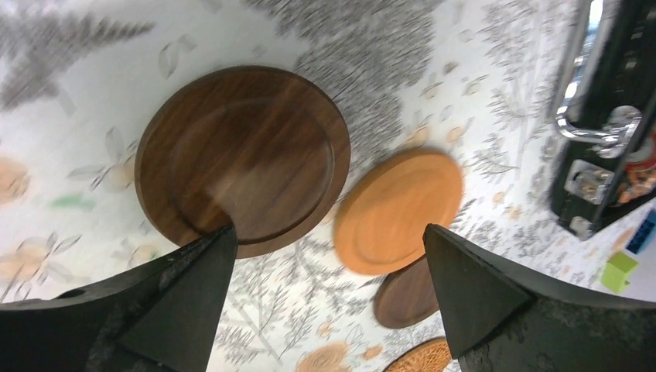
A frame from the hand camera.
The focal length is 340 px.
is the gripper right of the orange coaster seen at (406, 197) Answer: no
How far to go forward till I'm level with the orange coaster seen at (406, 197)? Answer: 0.038 metres ahead.
